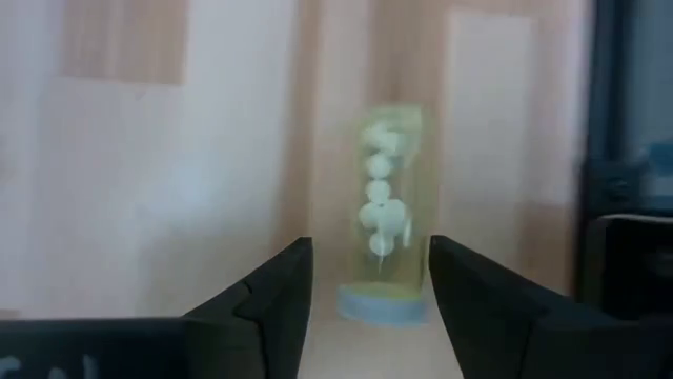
How far does the spot at [331, 65] lie from the point of view of this shot?
A) 11.6 centimeters B) 5.6 centimeters

A)

What's the depth of the spot at [269, 315] in this frame?
A) 2.9 centimeters B) 4.2 centimeters C) 6.2 centimeters

C)

How far apart are the spot at [47, 70] and the spot at [4, 241] in real space, point to point?
A) 0.7 centimeters B) 2.8 centimeters C) 1.4 centimeters D) 5.5 centimeters

D)

what depth is the spot at [562, 270] at
A) 26.0 centimeters B) 12.3 centimeters C) 54.9 centimeters D) 5.8 centimeters

B)

What's the range from the camera to the spot at [303, 146]?
A) 11.5 centimeters B) 20.9 centimeters

A)

Find the distance between the spot at [9, 167] and the spot at [303, 146].
A) 9.2 centimeters B) 13.2 centimeters

A)

Range to the spot at [4, 241]?
A) 47.9 centimeters B) 10.5 centimeters C) 102.0 centimeters D) 22.5 centimeters

B)

the depth at the spot at [9, 167]?
A) 17.7 centimeters B) 10.6 centimeters

B)

